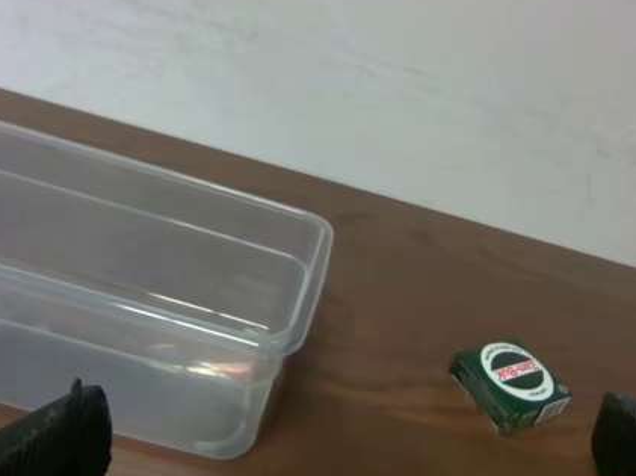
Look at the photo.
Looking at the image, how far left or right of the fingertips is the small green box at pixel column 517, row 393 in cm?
11.3 centimetres to the right.
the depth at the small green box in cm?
Roughly 33.6 centimetres.
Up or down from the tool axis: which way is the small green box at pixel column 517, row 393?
Down.
